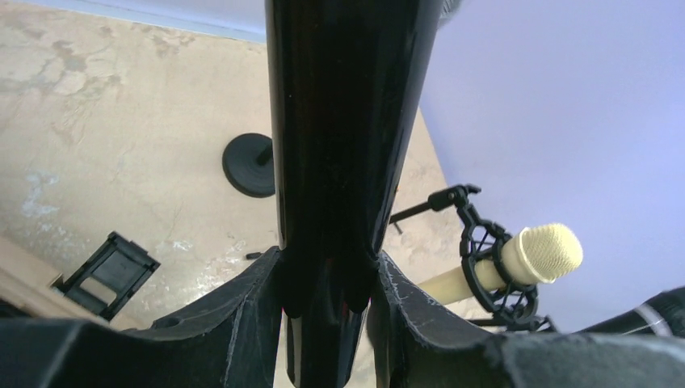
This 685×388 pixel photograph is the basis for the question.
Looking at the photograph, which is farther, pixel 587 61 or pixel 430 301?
pixel 587 61

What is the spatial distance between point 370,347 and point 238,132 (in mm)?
421

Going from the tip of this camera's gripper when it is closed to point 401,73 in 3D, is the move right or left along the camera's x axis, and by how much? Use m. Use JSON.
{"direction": "right", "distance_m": 0.018}

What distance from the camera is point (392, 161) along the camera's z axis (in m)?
0.083

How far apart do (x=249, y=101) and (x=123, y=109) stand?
193 millimetres

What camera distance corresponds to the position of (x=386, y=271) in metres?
0.111

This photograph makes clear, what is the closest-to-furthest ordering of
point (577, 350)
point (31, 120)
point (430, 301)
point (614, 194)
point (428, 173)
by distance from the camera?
point (577, 350)
point (430, 301)
point (31, 120)
point (614, 194)
point (428, 173)

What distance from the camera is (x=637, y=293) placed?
0.596 m

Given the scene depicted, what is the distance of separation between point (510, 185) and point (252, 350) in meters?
0.769

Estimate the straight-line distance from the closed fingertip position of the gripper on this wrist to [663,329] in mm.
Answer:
371

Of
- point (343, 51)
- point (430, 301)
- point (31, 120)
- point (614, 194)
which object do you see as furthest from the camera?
point (614, 194)

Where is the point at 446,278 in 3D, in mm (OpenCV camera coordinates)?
(104, 86, 368)

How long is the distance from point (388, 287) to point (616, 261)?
2.312 ft

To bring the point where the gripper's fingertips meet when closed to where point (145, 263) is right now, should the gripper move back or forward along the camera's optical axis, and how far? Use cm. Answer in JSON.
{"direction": "forward", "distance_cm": 15.9}

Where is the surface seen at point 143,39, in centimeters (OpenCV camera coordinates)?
(-31.6, -24.3, 53.0)

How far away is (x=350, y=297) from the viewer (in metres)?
0.113

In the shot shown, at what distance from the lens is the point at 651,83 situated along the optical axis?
55.6 centimetres

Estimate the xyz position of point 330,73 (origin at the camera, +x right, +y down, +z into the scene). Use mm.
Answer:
(-3, -23, 65)

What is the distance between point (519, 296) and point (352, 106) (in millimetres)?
323

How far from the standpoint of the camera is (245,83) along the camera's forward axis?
61.1 centimetres

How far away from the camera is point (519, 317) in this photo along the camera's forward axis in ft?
1.040

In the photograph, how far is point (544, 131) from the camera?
68.8 cm

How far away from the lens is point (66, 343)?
3.2 centimetres

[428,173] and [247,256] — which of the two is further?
[428,173]

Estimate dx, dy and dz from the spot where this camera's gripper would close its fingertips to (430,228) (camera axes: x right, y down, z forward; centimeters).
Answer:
(19.2, 4.5, 62.3)

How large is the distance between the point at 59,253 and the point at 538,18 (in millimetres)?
867

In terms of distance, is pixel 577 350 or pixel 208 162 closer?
pixel 577 350
